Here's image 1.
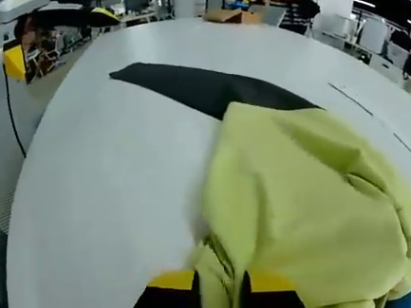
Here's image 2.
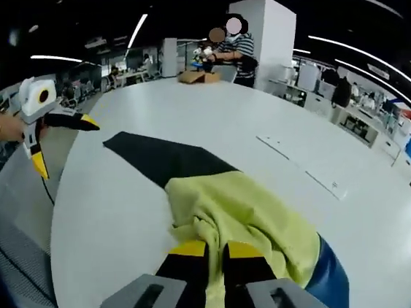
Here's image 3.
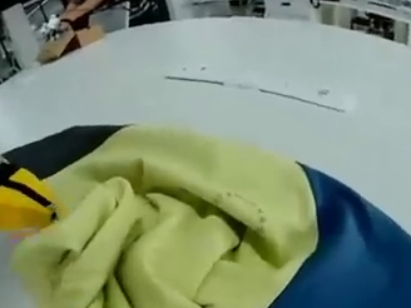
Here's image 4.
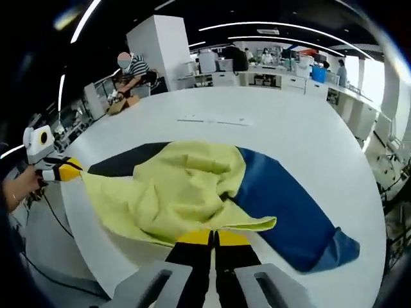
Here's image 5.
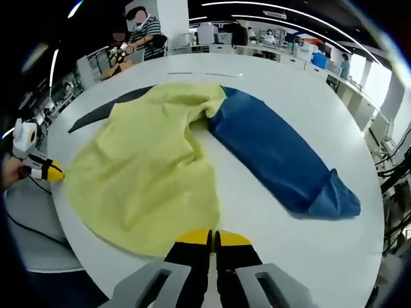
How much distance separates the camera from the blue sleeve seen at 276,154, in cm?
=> 16.8 centimeters
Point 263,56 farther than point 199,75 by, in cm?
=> 280.0 centimeters
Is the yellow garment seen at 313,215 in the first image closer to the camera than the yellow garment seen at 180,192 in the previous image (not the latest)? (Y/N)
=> Y
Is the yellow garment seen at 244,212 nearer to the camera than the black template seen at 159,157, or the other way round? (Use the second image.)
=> the yellow garment
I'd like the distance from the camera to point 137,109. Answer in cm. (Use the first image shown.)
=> 25.8 centimeters
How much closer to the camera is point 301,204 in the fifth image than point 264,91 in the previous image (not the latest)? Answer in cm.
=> 59.8 centimeters
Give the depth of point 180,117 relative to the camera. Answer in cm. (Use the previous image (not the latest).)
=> 54.6 centimeters
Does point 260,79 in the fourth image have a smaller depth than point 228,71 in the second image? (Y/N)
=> N
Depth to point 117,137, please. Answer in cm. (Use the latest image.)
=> 19.9 centimeters
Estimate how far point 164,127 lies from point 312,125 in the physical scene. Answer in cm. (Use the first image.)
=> 16.0 centimeters
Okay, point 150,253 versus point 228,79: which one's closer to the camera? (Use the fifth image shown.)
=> point 150,253
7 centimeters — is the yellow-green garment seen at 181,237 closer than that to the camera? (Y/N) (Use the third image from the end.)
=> N
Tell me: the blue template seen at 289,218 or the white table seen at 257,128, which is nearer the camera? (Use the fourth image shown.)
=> the blue template
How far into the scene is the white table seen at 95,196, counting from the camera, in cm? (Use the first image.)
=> 15.6 centimeters
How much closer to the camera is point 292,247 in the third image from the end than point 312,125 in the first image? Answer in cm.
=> 5.1 centimeters
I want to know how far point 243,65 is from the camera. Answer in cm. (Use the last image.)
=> 47.3 centimeters
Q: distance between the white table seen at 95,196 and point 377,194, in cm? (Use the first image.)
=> 24.6 centimeters
